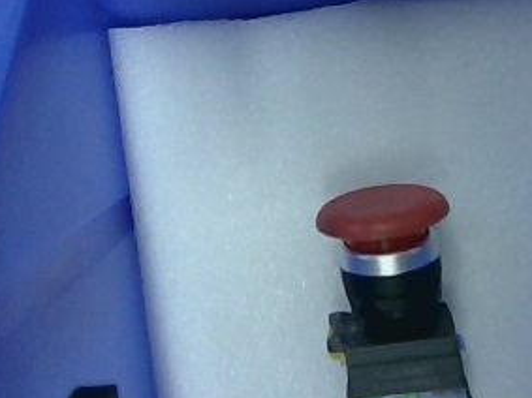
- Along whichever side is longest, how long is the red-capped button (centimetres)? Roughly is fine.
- 4 centimeters
